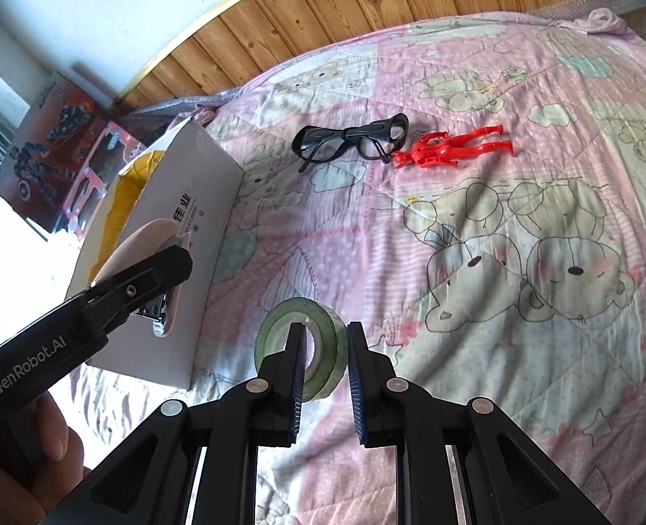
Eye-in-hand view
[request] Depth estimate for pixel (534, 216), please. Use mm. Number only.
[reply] 175
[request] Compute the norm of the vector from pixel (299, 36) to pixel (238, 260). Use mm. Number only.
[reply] 500
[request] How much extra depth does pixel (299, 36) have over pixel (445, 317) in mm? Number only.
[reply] 276
